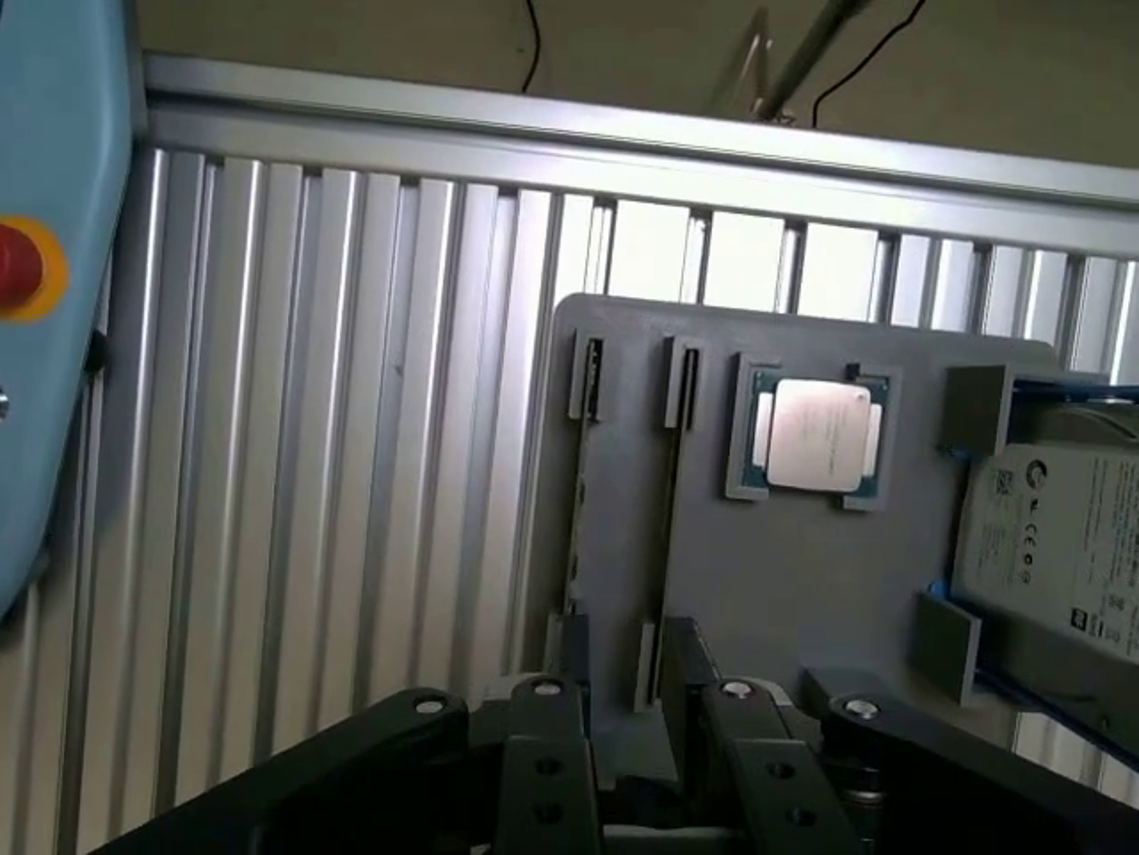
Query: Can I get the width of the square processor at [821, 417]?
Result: About 3.9 cm.
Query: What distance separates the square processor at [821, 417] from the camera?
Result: About 27.1 cm.
